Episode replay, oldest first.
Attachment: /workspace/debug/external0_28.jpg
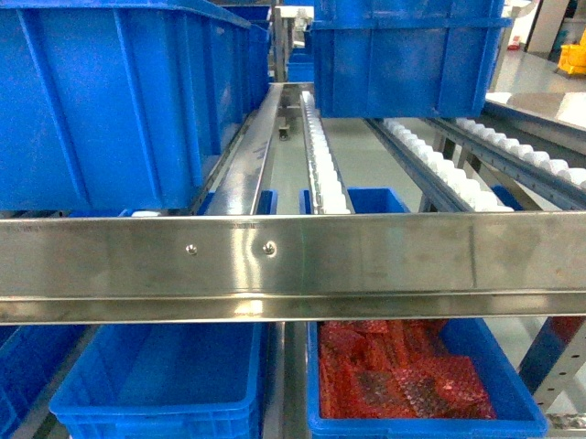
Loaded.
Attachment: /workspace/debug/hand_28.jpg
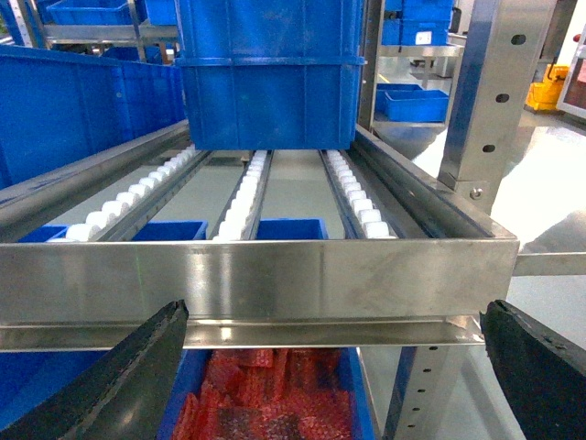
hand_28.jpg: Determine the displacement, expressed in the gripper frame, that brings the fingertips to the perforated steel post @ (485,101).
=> right by 15.8cm, up by 0.2cm, forward by 27.9cm
